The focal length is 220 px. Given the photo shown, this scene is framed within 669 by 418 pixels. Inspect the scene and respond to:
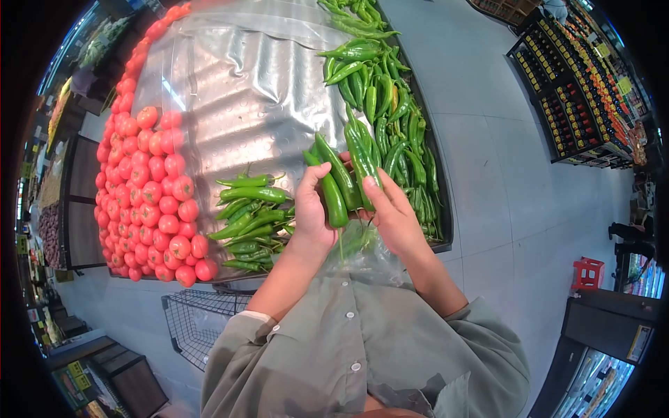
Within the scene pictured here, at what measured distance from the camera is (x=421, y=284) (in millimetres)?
330

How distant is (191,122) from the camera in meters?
0.446

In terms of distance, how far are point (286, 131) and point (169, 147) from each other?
1.044 ft

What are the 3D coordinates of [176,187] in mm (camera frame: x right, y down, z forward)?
(-447, -82, 445)

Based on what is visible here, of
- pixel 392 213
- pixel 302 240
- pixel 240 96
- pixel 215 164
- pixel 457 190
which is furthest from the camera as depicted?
pixel 457 190

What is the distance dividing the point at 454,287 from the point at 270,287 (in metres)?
0.314

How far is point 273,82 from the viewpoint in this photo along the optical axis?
0.453m

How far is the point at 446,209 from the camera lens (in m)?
0.575

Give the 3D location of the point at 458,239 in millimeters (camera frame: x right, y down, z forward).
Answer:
(924, 171, 1535)

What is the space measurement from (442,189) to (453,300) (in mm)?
374

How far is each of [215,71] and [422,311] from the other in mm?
719

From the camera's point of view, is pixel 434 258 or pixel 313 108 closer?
pixel 434 258

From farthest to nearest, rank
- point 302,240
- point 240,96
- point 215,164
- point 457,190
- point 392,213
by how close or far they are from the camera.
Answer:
point 457,190, point 215,164, point 240,96, point 302,240, point 392,213

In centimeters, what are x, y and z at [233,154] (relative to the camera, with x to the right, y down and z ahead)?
(-29.1, -16.9, 50.1)

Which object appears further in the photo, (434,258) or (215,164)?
(215,164)

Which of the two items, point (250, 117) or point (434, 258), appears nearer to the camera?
point (434, 258)

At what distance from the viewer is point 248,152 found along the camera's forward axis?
1.637ft

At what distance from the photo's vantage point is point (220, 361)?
0.244 metres

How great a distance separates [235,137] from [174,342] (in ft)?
3.871

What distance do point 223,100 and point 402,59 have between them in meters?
0.622

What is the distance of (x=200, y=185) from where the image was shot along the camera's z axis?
1.737 feet

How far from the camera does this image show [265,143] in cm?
49.1

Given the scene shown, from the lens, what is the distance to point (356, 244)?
48.4 cm
